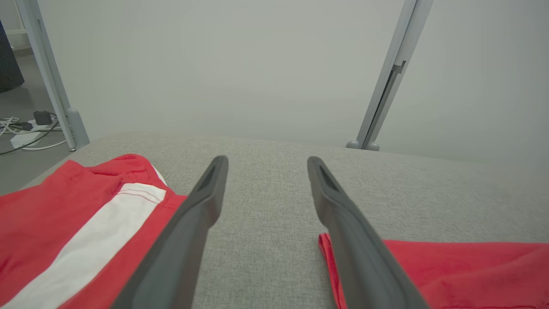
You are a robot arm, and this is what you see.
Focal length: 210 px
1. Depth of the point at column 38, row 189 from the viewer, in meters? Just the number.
0.18
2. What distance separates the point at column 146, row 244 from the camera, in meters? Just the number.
0.17
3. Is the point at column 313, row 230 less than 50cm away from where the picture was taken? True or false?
True.
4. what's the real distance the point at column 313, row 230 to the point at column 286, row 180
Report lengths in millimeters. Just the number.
84
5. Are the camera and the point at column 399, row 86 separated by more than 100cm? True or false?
False.
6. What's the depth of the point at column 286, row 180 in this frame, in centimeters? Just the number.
29
